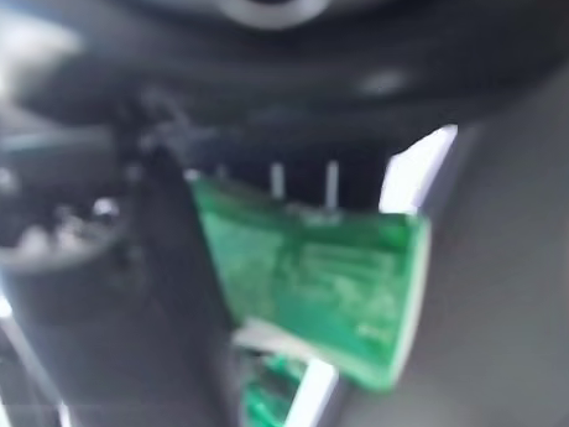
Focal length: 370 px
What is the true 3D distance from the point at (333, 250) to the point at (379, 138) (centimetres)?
~2.6 cm

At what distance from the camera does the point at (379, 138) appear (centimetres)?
~6.2 cm

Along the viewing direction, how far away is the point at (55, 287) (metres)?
~0.053 m

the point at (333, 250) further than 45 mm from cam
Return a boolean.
True

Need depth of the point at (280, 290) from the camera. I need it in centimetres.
~8.0 cm

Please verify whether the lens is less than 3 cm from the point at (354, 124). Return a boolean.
False

